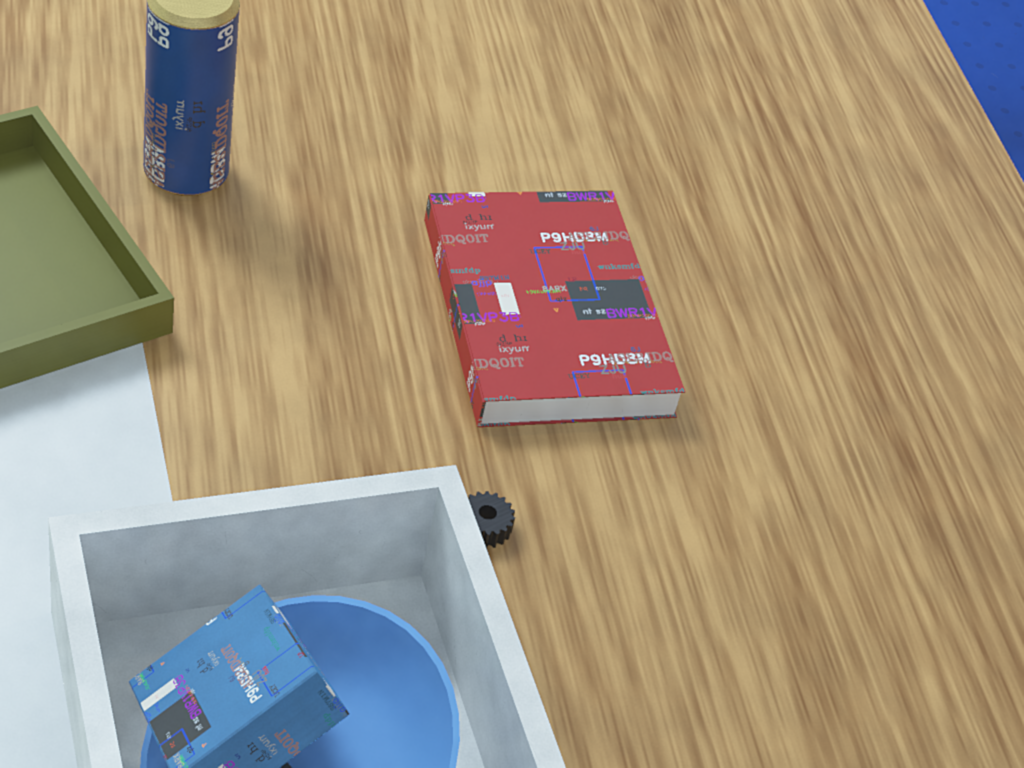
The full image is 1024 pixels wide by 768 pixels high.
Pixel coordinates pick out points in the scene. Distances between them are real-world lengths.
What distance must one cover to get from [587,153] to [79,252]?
34.8cm

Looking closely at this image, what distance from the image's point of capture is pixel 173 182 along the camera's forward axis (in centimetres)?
113.1

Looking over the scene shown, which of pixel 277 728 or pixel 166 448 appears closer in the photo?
pixel 277 728

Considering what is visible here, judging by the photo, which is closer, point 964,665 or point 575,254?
point 964,665

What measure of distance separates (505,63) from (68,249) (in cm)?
35.8

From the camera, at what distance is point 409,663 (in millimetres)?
839

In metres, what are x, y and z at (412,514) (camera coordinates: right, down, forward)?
(-0.050, 0.065, 0.924)

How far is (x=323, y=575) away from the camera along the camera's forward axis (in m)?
0.940

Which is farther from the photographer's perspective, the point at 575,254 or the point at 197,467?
the point at 575,254

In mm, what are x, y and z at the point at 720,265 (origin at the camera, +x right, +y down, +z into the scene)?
(133, -76, 1180)

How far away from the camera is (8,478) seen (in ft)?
3.180

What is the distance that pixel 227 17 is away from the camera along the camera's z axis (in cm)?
105.8

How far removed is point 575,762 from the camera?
0.906 m

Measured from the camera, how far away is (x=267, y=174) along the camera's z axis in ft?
3.839

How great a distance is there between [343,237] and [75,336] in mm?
196

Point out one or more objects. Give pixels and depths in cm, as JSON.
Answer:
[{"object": "book", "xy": [550, 309], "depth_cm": 109.3}, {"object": "can", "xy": [189, 93], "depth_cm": 108.1}]

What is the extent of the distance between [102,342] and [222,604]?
0.613 feet

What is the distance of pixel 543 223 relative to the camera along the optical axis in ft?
3.758
